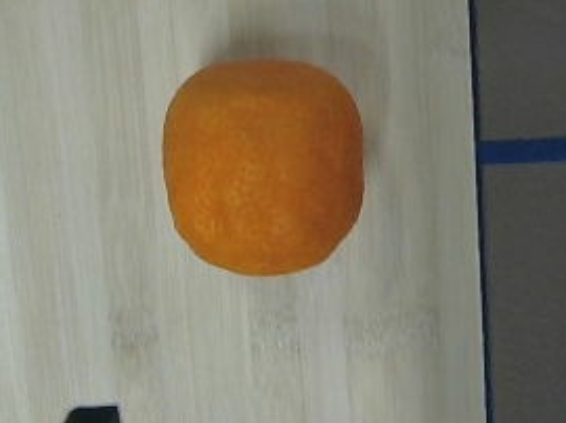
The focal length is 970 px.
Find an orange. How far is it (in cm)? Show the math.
Pixel: (260, 139)
Edge pixels: (259, 61), (268, 275)
Span in the image = √((268 - 259)² + (275 - 61)²) = 214 px
Physical span ≈ 7.2 cm
Distance = focal length · physical span / span in the image = 970 · 7.2 / 214 = 32.6 cm
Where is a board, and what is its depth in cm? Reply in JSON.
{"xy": [302, 413], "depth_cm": 39.9}
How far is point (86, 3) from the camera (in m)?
0.369
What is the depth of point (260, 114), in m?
0.315
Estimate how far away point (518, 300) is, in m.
0.398
